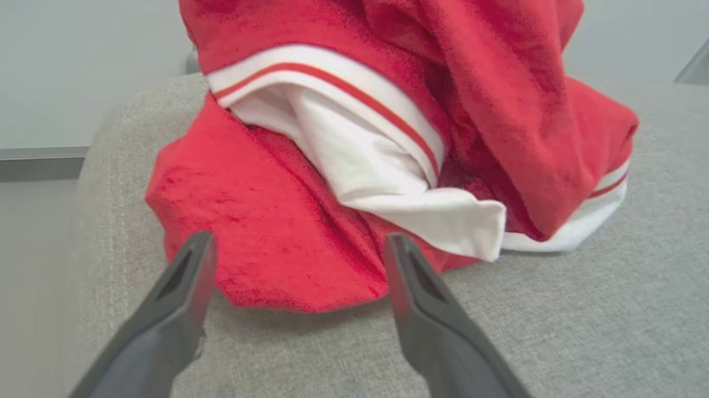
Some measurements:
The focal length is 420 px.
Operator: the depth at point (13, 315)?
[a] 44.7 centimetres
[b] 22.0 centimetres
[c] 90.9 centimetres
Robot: [a] 44.7 centimetres
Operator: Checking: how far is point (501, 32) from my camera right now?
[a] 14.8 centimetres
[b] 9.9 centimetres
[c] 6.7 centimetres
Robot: [a] 14.8 centimetres
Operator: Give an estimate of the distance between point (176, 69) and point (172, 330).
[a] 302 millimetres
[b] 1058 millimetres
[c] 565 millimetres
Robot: [c] 565 millimetres
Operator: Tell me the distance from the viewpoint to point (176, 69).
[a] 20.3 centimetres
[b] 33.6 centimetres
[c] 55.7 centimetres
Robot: [c] 55.7 centimetres
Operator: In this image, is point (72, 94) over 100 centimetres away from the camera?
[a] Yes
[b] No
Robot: [b] No
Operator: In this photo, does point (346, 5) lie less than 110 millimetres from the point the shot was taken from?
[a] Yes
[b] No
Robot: [b] No
